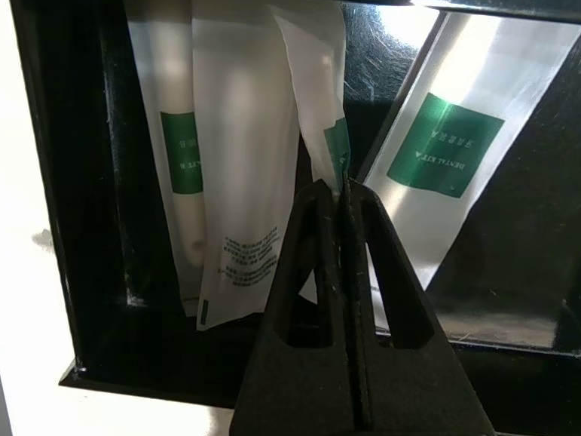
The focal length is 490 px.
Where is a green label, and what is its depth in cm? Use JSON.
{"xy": [450, 136], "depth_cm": 14.8}
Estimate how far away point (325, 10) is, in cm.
12.0
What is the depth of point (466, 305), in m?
0.194
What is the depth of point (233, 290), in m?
0.168
